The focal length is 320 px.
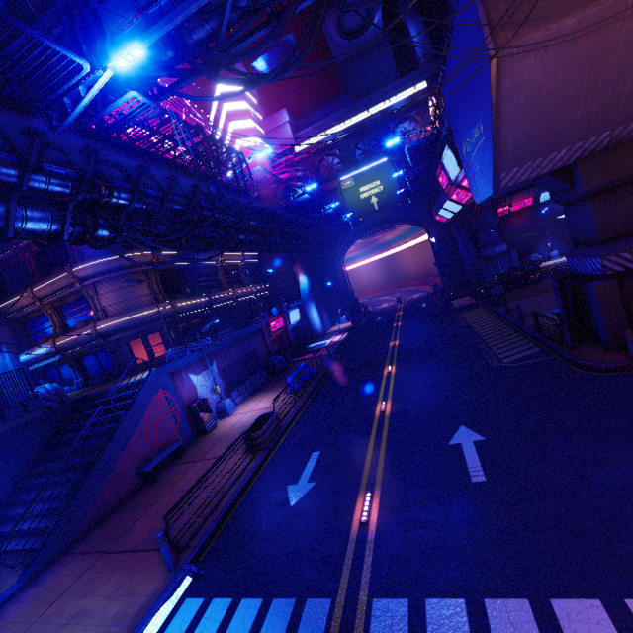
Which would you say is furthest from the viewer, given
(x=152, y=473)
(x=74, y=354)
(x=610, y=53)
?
(x=74, y=354)

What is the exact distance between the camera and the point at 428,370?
17.3 m

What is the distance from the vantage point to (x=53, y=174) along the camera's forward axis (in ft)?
29.9

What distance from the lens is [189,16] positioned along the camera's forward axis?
8914 mm

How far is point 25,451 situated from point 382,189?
4069 cm

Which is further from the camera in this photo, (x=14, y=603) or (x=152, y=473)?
(x=152, y=473)

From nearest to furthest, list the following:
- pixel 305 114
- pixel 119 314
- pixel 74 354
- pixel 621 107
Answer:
pixel 621 107
pixel 119 314
pixel 74 354
pixel 305 114

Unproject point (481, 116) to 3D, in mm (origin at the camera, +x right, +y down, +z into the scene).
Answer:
(6057, -7366, 11641)

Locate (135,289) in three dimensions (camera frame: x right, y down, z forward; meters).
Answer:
(-14.71, -2.22, 25.80)

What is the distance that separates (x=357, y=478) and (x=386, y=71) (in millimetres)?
56776

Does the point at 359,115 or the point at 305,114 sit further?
the point at 305,114

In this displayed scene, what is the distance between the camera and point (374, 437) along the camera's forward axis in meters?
12.4

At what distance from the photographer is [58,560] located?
1103 cm

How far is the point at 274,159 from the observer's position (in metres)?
46.7

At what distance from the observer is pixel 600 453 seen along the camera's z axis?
7984 mm

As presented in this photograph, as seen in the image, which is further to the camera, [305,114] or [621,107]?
[305,114]

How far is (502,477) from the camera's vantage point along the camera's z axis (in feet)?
27.2

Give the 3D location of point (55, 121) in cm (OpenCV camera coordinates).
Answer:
(-686, -514, 833)

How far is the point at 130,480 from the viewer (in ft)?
47.0

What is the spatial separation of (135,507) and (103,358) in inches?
700

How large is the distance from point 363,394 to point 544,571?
11.4m

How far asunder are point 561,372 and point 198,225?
58.7ft

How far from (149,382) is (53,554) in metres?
7.42
